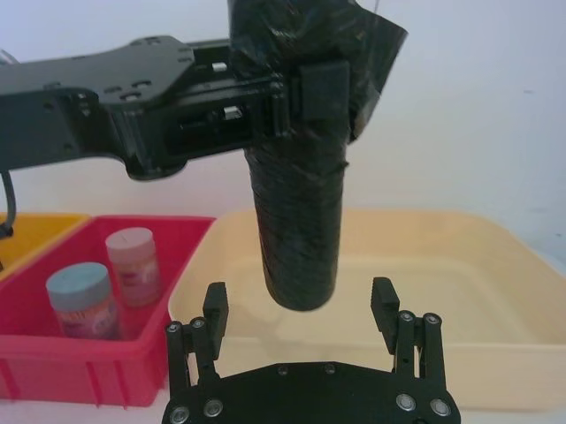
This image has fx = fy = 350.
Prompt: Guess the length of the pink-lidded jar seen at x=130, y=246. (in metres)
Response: 0.090

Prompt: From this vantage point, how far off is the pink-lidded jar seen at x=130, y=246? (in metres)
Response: 0.371

